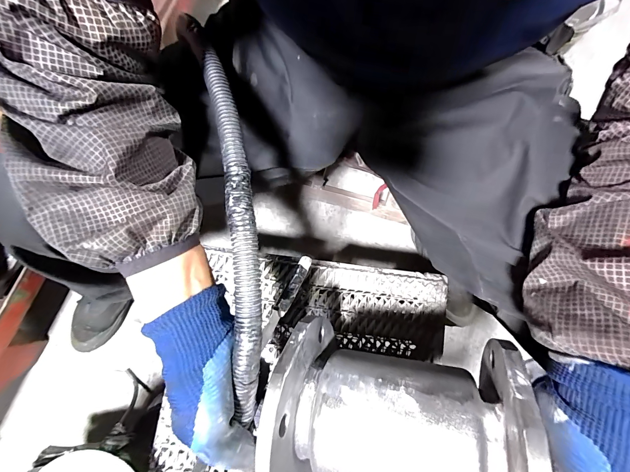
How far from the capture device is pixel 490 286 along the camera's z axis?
295 mm

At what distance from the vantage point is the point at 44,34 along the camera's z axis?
0.16 metres

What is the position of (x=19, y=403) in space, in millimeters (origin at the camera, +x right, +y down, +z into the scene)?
(-593, 336, 595)

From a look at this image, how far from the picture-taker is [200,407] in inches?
7.97

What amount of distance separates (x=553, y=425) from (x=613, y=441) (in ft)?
0.09

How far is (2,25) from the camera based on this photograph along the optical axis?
0.16 meters

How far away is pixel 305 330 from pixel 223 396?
102 mm

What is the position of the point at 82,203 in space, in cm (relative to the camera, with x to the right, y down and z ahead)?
(-15.7, -2.2, 20.1)

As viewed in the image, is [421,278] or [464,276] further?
[421,278]

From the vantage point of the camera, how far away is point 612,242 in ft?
0.63

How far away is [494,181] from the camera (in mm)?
284

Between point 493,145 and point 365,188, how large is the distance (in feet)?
1.37

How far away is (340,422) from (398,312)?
8.93 inches

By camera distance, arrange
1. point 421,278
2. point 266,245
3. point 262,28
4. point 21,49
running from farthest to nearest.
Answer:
point 266,245 → point 421,278 → point 262,28 → point 21,49

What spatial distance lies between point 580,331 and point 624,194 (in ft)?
0.30

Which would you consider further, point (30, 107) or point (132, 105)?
point (132, 105)

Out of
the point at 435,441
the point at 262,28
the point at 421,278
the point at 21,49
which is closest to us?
the point at 21,49

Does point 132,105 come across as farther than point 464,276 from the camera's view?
No

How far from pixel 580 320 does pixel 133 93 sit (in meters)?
0.33

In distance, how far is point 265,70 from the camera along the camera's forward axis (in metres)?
0.33

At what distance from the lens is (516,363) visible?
0.23 metres

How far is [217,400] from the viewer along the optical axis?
208 mm

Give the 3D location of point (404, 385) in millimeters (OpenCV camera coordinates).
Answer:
(77, 129, 255)
